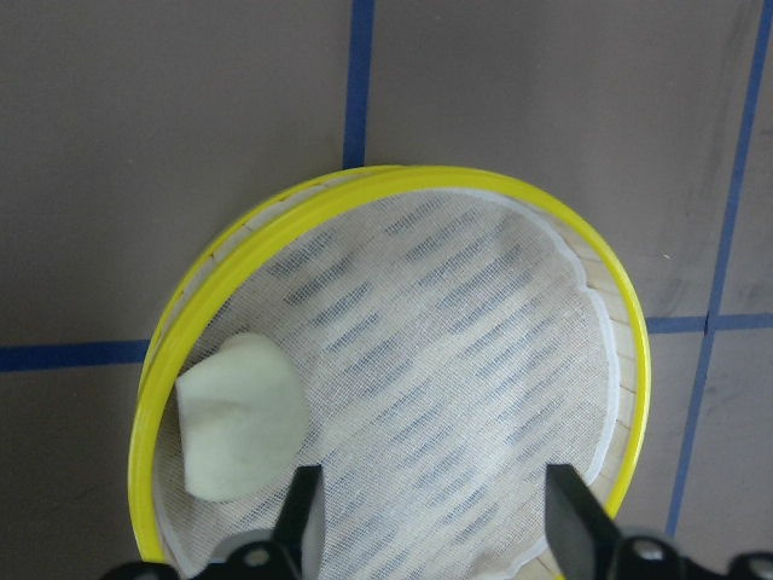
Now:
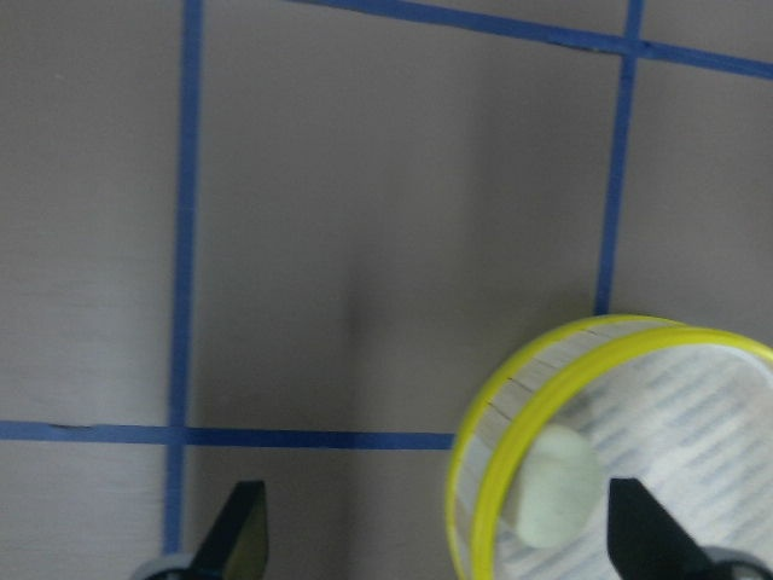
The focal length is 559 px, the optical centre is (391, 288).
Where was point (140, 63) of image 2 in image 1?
out of view
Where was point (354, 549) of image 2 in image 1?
out of view
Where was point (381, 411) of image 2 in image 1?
out of view
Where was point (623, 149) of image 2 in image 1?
out of view
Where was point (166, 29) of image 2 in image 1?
out of view
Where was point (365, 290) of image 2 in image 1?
out of view
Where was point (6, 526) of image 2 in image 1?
out of view
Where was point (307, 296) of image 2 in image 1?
out of view
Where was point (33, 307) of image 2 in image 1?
out of view
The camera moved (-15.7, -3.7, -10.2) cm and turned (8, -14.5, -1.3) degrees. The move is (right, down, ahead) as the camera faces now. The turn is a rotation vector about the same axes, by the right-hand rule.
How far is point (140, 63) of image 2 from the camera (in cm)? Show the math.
Match in image 1: out of view, so can't triangulate
Depth by eye ≈ 30.2 cm
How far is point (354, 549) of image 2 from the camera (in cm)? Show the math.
Match in image 1: out of view, so can't triangulate
Depth by eye ≈ 33.8 cm
